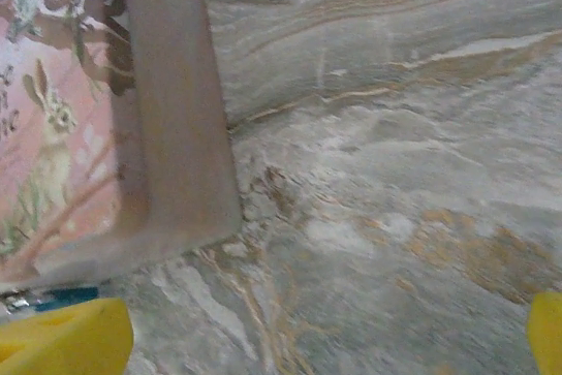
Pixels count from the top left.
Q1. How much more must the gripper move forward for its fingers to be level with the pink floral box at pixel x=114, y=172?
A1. Approx. 7.3 centimetres.

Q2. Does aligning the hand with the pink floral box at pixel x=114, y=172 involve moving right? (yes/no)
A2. No.

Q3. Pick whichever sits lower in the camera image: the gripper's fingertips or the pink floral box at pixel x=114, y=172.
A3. The gripper's fingertips.

